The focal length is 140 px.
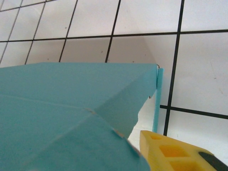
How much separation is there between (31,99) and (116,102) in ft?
0.164

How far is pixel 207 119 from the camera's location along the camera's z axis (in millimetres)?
151

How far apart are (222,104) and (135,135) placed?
10.3cm

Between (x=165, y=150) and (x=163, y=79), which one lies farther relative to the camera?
(x=163, y=79)

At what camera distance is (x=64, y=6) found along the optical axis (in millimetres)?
297

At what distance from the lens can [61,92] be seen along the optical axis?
8.7cm

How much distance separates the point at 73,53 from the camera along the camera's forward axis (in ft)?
0.833

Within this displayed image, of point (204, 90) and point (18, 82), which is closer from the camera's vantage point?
point (18, 82)

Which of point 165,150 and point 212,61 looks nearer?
point 165,150

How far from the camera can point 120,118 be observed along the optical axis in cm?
8.5

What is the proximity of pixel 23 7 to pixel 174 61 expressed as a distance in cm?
40.7

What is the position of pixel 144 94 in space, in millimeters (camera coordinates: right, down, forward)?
(26, 7, 123)

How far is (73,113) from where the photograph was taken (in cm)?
6.3

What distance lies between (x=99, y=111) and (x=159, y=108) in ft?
0.411

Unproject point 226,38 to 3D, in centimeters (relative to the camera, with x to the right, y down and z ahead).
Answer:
(13.1, -5.6, 16.2)

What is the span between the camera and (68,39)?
268mm

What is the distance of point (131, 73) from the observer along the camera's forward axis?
12.8 cm
